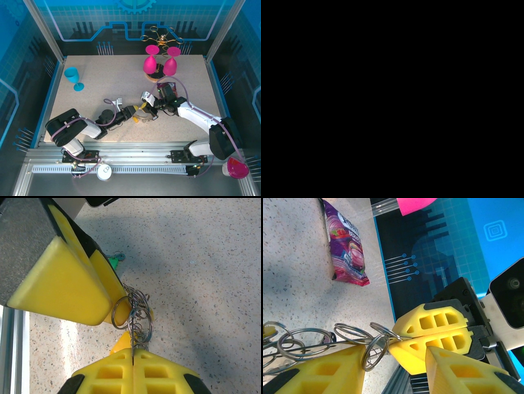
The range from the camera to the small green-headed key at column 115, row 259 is 28 cm.
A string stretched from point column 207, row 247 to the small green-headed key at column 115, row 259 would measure 16 cm.
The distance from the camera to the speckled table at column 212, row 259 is 26 cm.
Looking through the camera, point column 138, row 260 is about 28 cm away.
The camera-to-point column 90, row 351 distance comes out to 22 cm.
